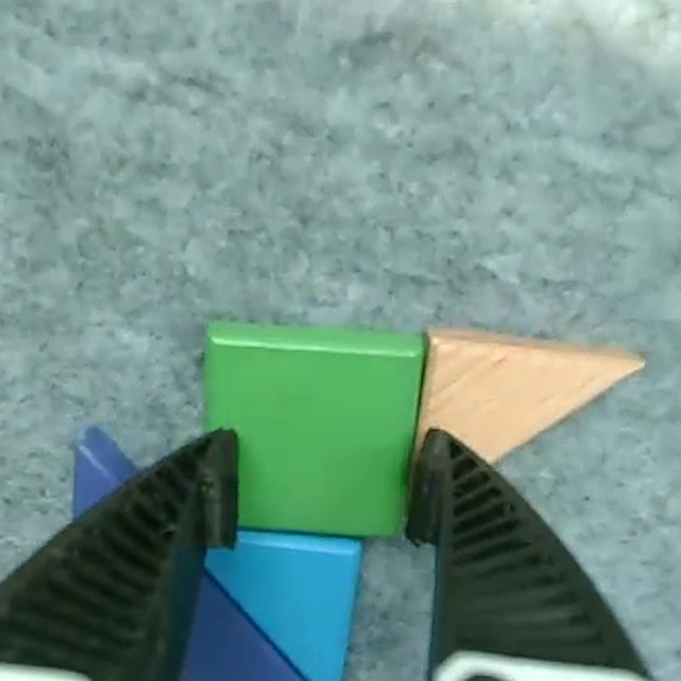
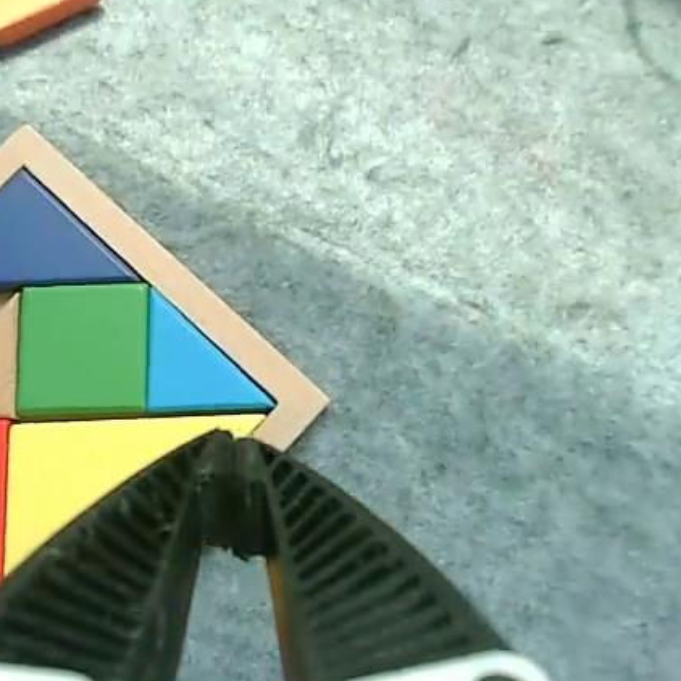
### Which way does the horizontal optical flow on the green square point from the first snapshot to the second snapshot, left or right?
left

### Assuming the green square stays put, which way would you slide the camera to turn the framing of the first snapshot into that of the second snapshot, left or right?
right

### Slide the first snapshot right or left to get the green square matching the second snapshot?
left

